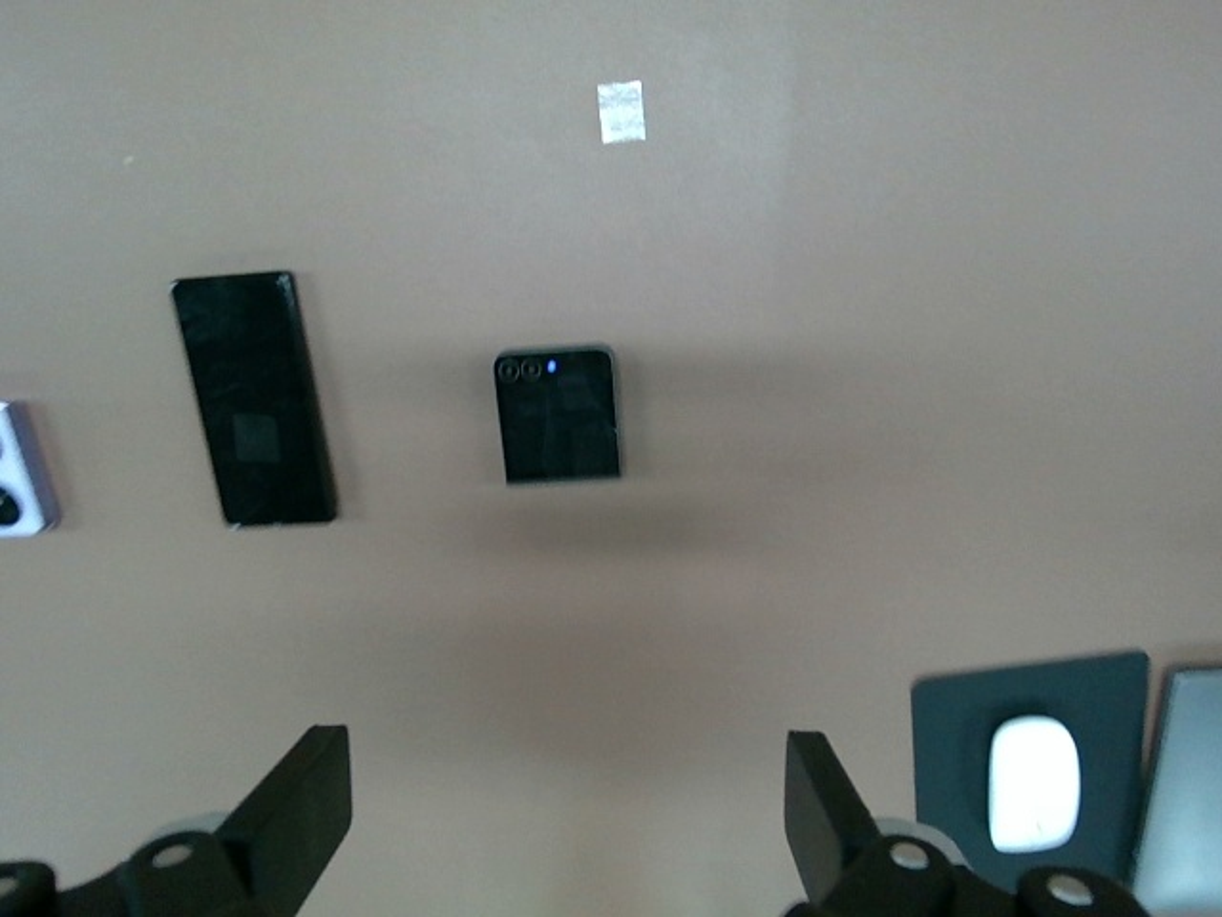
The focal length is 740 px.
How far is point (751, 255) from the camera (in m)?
0.427
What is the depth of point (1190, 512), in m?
0.470
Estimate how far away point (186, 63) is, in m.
0.401
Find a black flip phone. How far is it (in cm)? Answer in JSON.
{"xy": [239, 319], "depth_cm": 43.8}
